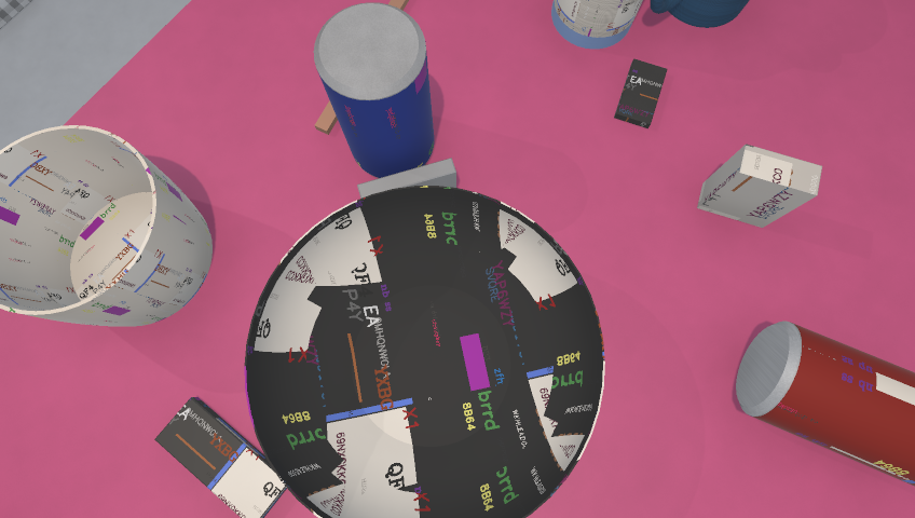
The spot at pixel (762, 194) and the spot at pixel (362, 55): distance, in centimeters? 28 cm
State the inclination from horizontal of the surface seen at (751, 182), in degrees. 90°
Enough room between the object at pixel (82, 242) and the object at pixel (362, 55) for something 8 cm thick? yes
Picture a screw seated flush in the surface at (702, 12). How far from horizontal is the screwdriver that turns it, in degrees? 2°
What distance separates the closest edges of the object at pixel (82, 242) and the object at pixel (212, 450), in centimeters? 6 cm
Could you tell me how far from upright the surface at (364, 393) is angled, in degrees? 90°
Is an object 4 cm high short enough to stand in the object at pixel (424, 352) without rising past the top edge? yes
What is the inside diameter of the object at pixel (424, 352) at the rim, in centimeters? 20 cm
